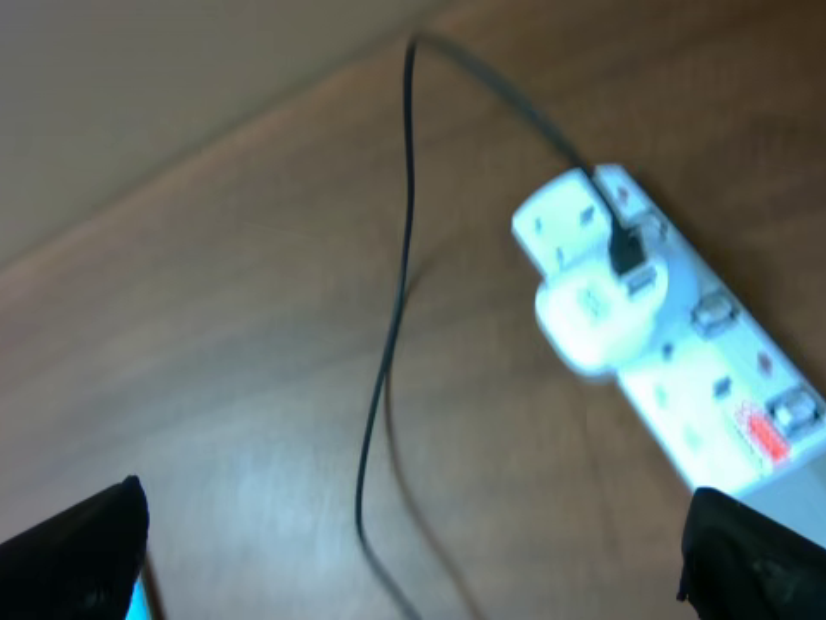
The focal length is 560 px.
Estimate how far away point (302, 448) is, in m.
0.355
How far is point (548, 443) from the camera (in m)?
0.295
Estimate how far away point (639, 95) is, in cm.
32.6
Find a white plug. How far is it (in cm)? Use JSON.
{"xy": [599, 309], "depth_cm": 24.4}
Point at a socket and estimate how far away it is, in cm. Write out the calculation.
Location: (694, 365)
Edges: (640, 418), (754, 319)
Size in the image = √((754 − 640)² + (418 − 319)²) = 151 px
True size ≈ 7.0 cm
Distance from the camera = focal length × true size / size in the image = 560 × 7.0 / 151 = 26.0 cm
